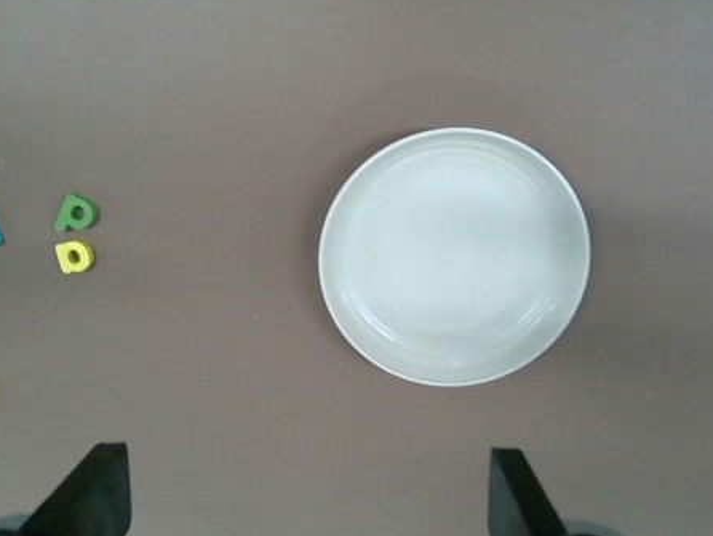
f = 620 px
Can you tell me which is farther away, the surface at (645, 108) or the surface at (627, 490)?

the surface at (627, 490)

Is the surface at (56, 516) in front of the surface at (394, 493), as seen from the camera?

yes

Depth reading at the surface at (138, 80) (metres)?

0.446 meters

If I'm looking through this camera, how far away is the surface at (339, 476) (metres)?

0.542 meters

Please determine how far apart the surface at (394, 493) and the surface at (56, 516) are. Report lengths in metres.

0.461 meters

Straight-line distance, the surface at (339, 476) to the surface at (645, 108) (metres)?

0.384 meters

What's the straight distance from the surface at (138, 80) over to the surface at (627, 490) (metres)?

0.519 meters

